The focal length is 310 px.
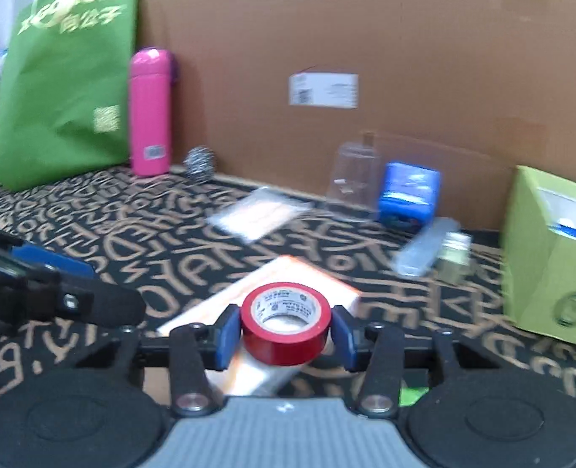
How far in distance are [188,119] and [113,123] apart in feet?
0.42

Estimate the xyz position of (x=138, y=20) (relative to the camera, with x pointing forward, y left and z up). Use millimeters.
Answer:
(412, 263, 378)

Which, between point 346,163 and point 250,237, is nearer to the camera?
point 250,237

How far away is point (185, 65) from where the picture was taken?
0.41 metres

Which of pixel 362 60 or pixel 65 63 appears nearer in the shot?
pixel 362 60

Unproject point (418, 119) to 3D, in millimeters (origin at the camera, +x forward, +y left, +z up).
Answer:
(309, -144, 126)

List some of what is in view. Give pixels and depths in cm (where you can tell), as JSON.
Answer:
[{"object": "glossy red tape roll", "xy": [286, 323]}, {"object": "black cloth", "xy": [157, 232], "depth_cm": 30.1}, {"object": "flat orange-and-white carton", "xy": [300, 274]}]

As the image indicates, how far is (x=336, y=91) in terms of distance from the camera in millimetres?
337

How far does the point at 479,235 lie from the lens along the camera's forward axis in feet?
1.04

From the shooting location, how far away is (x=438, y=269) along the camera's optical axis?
0.26 metres

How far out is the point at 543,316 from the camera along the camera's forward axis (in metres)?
0.17

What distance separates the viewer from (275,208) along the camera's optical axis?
33.4cm

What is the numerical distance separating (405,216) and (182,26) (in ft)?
1.38

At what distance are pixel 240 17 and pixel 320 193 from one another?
0.27m

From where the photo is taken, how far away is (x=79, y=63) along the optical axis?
37.4cm

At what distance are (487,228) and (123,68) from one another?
0.57m

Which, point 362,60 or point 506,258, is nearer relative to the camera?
point 506,258

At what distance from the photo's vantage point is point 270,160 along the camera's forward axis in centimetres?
41.8
